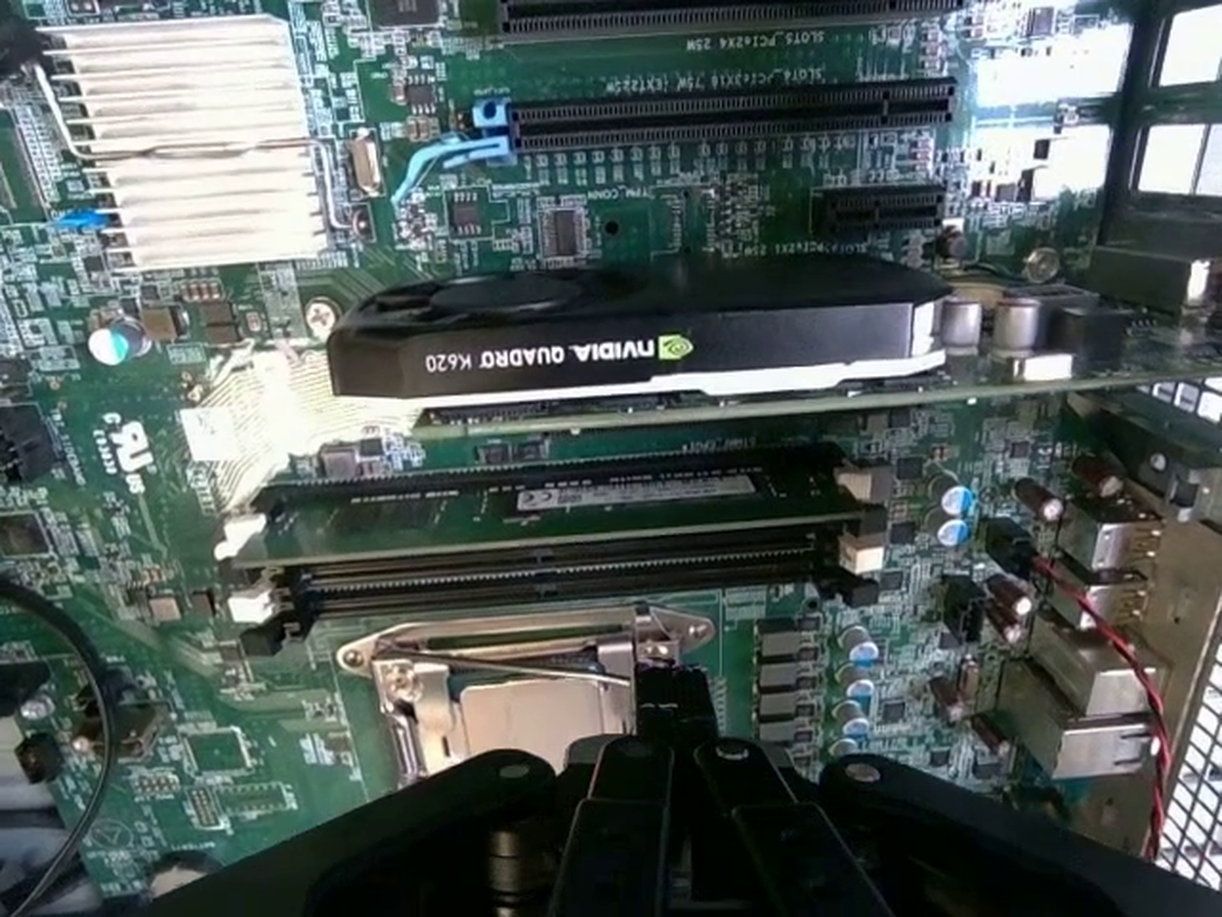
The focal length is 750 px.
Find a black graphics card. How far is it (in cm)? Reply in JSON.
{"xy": [631, 335], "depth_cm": 10.3}
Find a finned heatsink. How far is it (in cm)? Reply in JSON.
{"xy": [182, 134], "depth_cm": 14.5}
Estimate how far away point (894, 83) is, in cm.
14.8
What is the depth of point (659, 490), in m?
0.172
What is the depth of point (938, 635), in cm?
21.4
